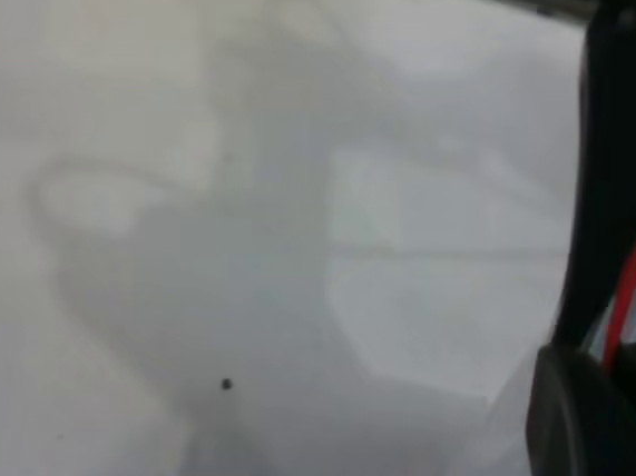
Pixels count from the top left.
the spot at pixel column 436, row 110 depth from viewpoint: 15.8 inches
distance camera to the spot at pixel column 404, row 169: 14.7 inches
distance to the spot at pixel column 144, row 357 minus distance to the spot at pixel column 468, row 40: -6.6 inches
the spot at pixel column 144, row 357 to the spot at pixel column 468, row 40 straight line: 11.5 inches
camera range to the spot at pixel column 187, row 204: 12.0 inches
